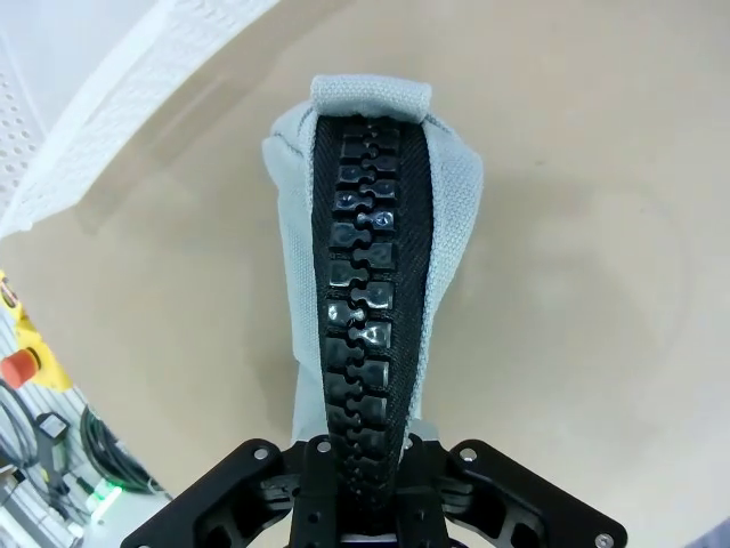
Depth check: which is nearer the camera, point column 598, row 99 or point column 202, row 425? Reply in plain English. Depth-wise, of point column 598, row 99 and point column 202, row 425, the nearer is point column 598, row 99.
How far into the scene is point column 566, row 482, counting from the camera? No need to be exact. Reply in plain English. Point column 566, row 482 has a depth from the camera of 0.23 m.
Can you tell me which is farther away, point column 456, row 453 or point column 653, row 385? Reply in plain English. Of the two, point column 456, row 453 and point column 653, row 385, the farther is point column 653, row 385.
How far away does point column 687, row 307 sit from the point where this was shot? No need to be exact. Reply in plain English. From where the picture was taken, point column 687, row 307 is about 0.18 m away.
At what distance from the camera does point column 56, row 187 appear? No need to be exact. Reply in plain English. The distance between the lens and point column 56, row 187 is 0.16 m.
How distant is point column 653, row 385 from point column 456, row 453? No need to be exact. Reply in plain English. The direct distance between point column 456, row 453 and point column 653, row 385 works out to 0.18 m.
